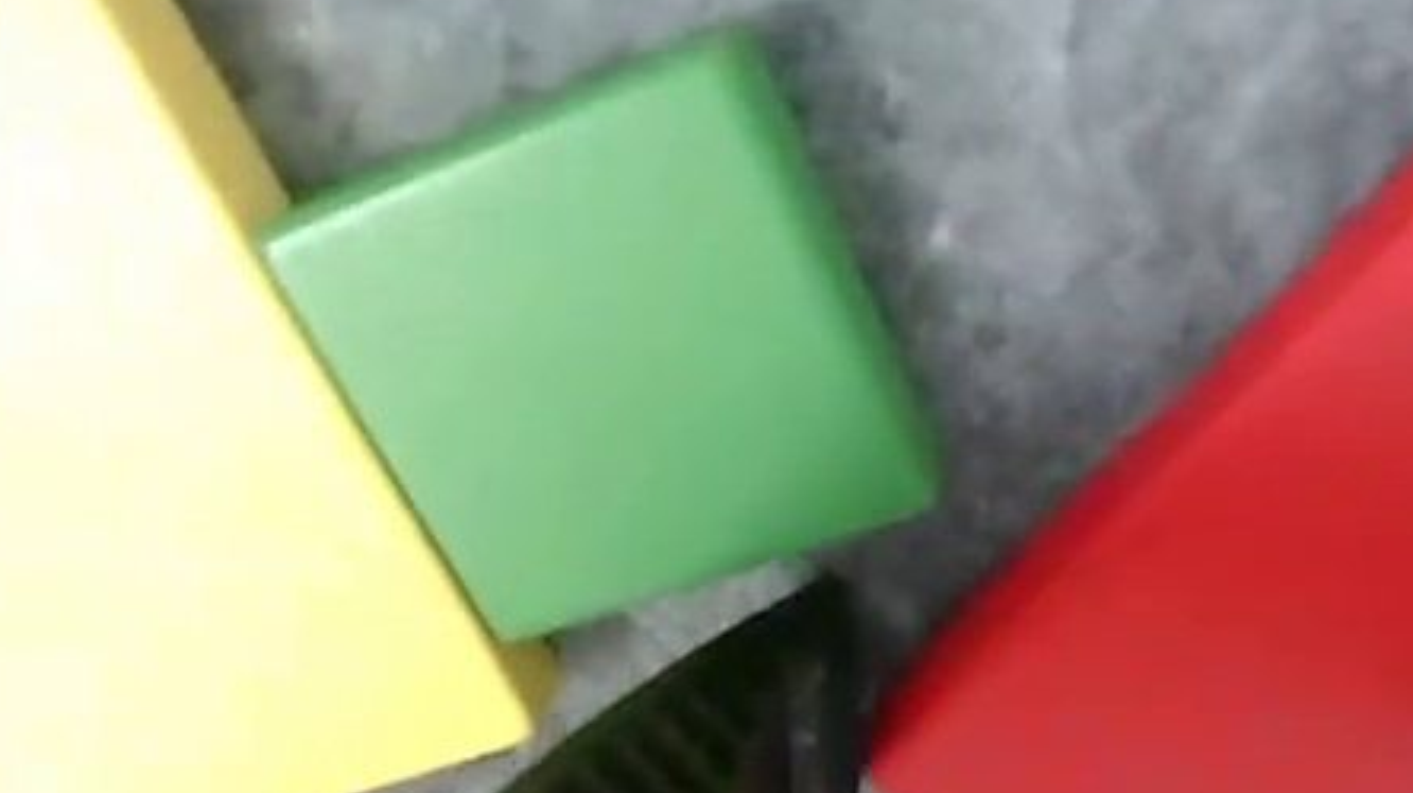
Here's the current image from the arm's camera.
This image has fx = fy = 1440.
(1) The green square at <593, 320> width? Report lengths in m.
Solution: 0.036 m.
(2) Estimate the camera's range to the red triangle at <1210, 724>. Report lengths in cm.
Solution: 11.2 cm.
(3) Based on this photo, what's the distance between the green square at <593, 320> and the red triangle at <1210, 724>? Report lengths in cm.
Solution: 5.6 cm.
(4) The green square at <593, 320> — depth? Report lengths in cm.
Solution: 9.8 cm.
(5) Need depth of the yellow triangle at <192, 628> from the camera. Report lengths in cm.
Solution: 11.1 cm.
